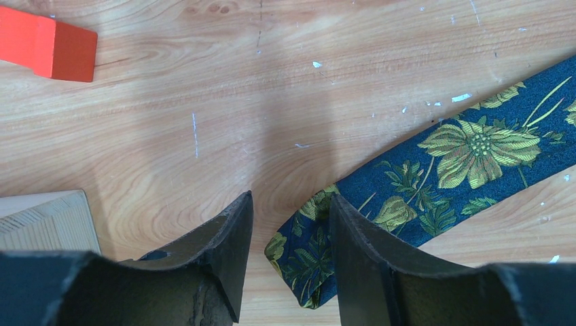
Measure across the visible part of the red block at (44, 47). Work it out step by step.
True size ≈ 2.5 cm
Edge pixels: (38, 75), (52, 19)
Size in the image = sqrt((52 - 38)^2 + (75 - 19)^2) = 58 px
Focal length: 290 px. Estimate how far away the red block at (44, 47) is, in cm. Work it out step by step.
Distance from the camera = focal length * true size / size in the image = 290 * 2.5 / 58 = 12.5 cm
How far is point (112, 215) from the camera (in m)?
0.166
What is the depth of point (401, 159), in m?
0.140
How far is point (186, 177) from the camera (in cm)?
15.8
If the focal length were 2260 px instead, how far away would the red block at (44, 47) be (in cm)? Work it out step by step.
Distance from the camera = focal length * true size / size in the image = 2260 * 2.5 / 58 = 97.4 cm
